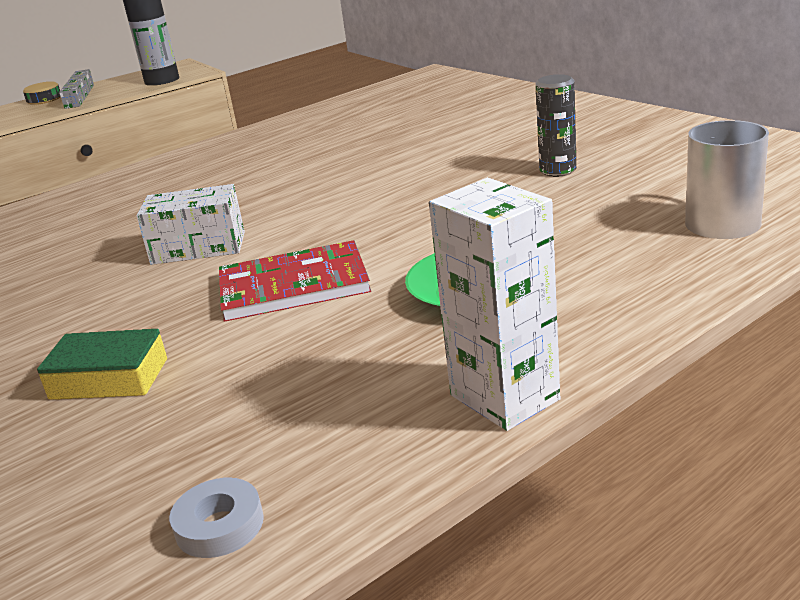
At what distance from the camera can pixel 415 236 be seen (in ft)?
3.764

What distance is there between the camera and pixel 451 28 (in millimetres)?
4794

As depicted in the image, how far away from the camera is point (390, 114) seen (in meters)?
1.620

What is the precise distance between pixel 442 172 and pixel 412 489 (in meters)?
0.704

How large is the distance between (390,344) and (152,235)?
0.404 m

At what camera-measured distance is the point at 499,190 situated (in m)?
0.738

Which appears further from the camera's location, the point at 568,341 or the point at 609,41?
the point at 609,41

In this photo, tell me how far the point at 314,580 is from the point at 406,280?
0.418m

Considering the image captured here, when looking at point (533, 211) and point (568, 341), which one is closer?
point (533, 211)

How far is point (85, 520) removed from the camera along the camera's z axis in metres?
0.738

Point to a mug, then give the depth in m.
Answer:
[726,178], 1.002 m

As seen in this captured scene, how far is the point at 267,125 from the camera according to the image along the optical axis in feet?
5.422

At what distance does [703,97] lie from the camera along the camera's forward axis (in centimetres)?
353.3

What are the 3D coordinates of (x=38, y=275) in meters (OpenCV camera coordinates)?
(-0.480, -0.033, 1.183)

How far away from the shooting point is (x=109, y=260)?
3.931 ft

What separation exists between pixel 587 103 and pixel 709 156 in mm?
567

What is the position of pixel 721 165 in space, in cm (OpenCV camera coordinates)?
(36.0, -15.1, 99.7)
